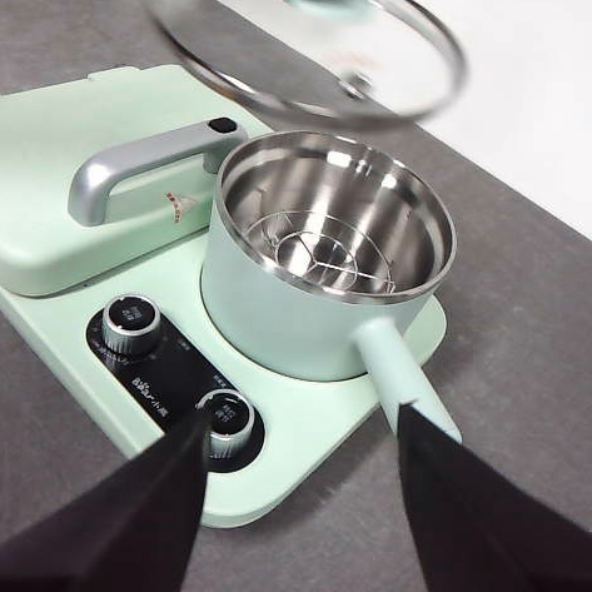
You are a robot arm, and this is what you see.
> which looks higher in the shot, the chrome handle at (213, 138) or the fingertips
The chrome handle at (213, 138)
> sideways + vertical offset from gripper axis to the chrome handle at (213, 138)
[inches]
left 2.5, up 1.1
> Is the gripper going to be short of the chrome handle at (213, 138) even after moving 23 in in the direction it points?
No
